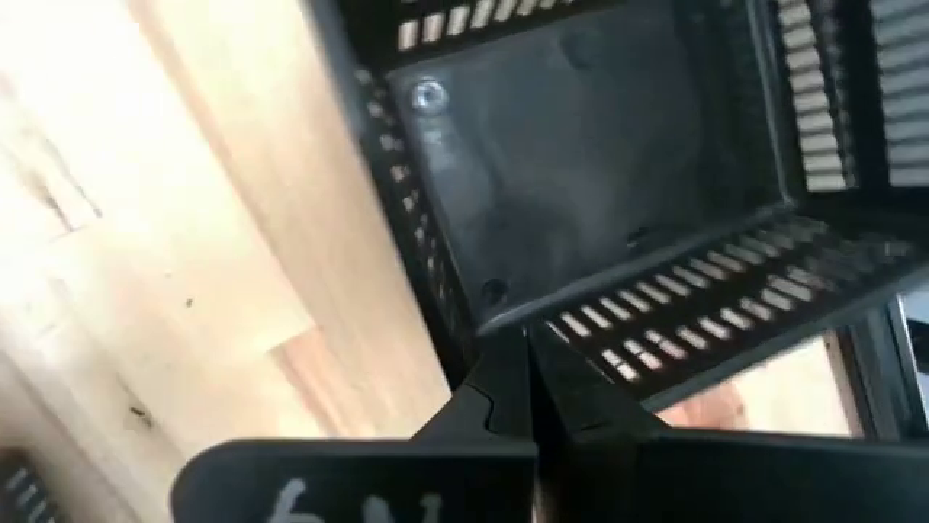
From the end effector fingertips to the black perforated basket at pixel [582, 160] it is 10 cm.
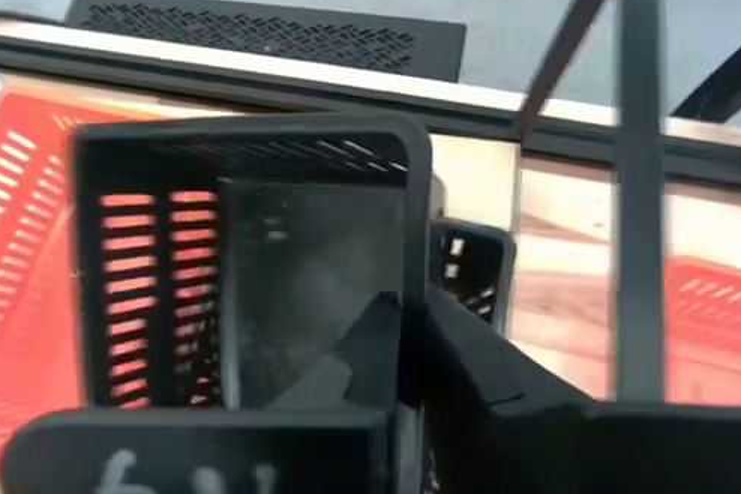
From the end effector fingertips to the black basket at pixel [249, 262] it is 7 cm.
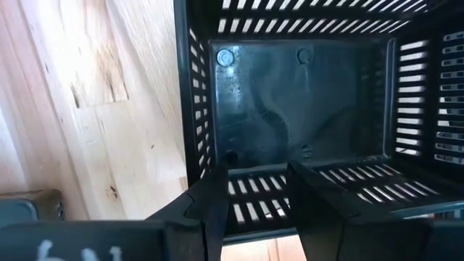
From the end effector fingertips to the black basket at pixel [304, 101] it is 11 cm.
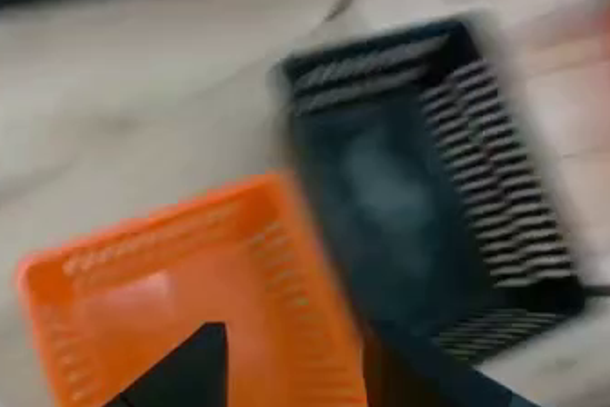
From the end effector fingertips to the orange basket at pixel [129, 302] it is 21 cm.
